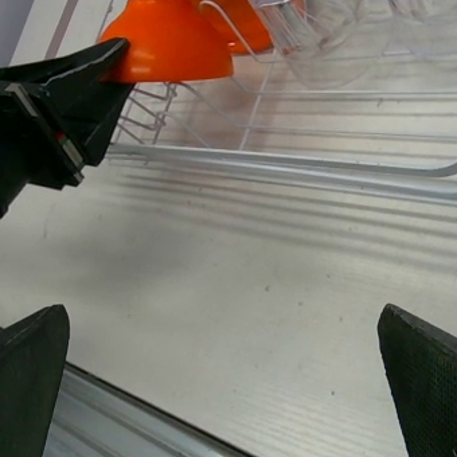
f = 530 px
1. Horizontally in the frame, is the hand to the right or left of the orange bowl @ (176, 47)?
right
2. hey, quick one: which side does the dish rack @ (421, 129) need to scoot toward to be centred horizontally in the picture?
left
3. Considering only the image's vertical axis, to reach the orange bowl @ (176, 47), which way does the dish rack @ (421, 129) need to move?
up
